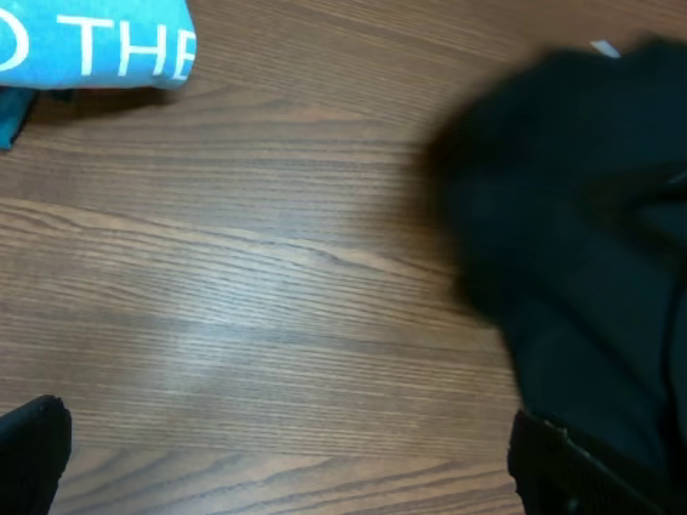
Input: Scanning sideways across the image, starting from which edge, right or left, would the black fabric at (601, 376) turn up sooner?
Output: right
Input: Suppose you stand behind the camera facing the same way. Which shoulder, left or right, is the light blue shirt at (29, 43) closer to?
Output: left
